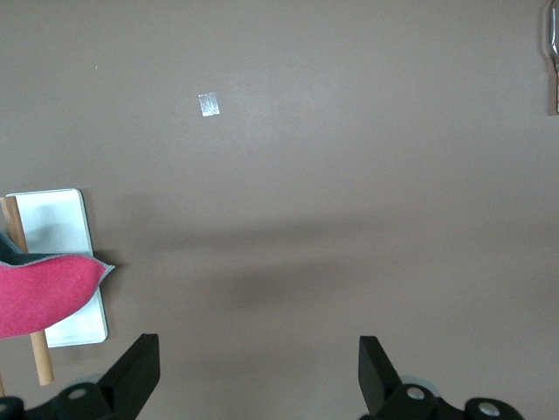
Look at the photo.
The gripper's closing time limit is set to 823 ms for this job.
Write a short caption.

A robot gripper hovers over a plain surface with a few items at the left edge.

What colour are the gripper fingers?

Black

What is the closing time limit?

The closing time limit is 823 ms.

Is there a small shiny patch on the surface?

Yes, a small silvery one.

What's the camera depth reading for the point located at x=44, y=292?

~41.4cm

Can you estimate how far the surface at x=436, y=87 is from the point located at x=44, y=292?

~59.2cm

